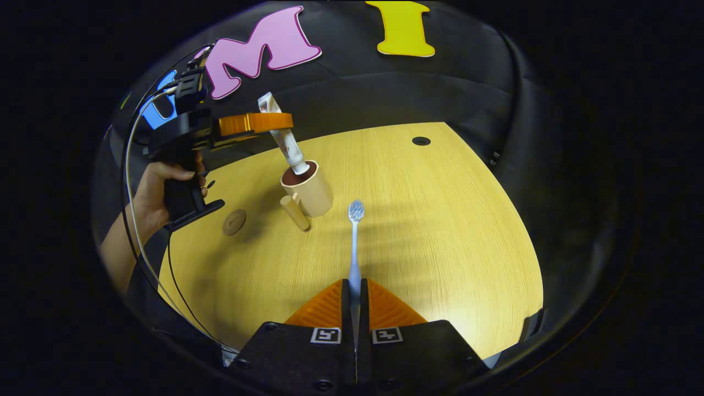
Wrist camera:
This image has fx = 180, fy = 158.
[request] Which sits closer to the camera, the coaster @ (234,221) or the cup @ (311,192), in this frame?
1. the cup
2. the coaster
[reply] 1
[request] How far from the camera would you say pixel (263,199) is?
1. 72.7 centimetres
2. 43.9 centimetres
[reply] 2
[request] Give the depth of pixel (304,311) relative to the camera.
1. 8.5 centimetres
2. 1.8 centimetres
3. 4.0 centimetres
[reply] 1
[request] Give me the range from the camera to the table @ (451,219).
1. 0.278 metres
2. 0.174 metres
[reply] 1
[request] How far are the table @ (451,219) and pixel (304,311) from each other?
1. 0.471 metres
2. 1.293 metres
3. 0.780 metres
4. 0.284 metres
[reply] 4
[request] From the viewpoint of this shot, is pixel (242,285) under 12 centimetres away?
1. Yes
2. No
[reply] 2
